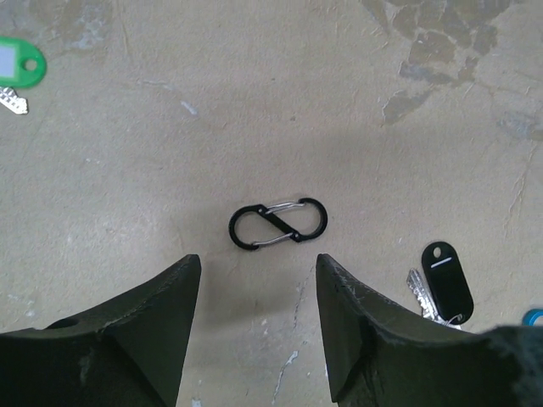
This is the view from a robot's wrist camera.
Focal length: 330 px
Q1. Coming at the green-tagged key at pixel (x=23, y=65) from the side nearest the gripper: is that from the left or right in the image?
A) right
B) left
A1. A)

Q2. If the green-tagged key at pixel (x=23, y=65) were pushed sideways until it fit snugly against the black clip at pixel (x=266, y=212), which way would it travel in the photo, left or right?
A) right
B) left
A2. A)

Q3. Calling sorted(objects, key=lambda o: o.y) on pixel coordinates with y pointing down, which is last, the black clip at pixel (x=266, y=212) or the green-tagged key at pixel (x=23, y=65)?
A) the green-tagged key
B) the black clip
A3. B)

